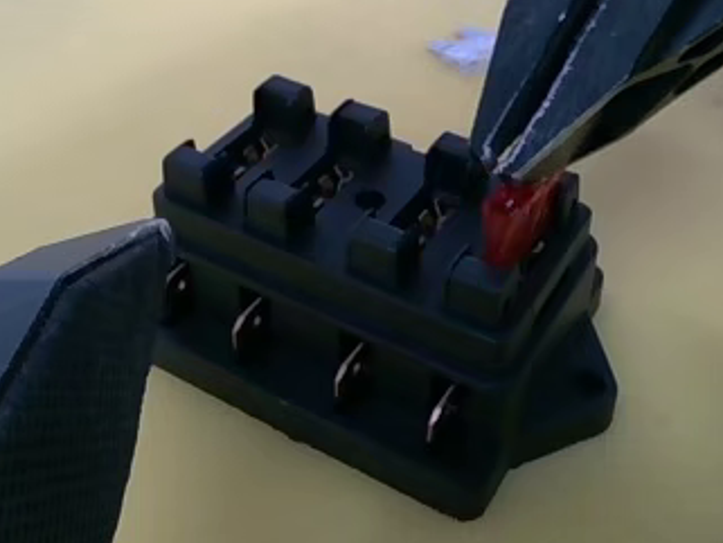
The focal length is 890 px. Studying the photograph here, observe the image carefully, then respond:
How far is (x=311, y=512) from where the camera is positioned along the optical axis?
0.433 feet

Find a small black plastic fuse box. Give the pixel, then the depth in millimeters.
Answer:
(377,307), 129 millimeters

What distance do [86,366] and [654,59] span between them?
7.2 cm

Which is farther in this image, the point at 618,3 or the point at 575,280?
the point at 575,280

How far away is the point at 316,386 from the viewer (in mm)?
140

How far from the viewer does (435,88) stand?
0.713ft

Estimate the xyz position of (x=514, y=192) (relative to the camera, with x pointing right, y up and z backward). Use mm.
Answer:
(21, 11, -120)

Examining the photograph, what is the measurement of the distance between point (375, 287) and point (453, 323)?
1.3 centimetres

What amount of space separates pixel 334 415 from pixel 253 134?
0.173 feet

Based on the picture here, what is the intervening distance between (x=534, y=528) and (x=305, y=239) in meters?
0.054

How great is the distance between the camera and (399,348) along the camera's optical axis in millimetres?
128

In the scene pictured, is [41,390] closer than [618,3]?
Yes

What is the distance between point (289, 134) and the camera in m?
0.155

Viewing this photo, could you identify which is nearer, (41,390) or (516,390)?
(41,390)

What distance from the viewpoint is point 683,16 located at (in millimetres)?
102

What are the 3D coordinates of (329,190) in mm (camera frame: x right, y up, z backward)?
(-5, 14, -149)

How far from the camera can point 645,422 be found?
0.457 ft

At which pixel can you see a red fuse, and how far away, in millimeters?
[516,221], 121 millimeters

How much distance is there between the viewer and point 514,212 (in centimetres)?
11.9
